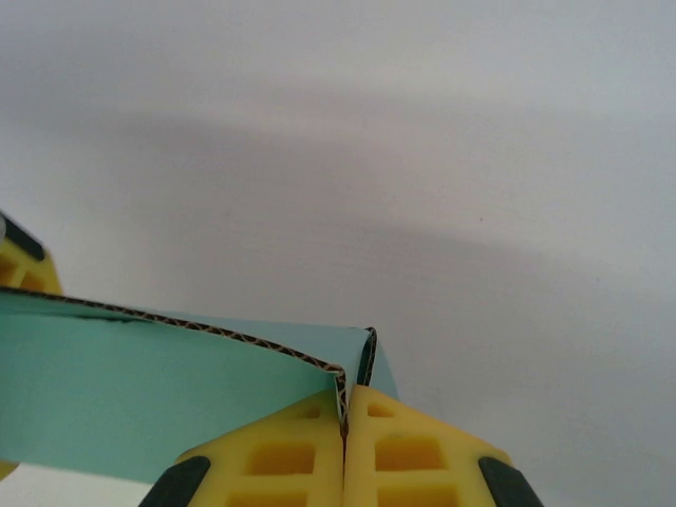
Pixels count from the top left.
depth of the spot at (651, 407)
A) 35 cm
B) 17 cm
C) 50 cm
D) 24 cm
B)
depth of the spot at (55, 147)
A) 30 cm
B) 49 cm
A)
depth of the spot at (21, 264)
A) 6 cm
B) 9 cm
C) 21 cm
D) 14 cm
D)
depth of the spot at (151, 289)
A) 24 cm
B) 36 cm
A)
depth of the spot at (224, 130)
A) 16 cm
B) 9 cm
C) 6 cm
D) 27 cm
D)
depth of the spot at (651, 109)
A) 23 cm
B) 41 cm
A)
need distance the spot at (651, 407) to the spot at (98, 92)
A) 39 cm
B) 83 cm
A)
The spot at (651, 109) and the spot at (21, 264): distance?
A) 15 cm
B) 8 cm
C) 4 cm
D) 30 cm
D)
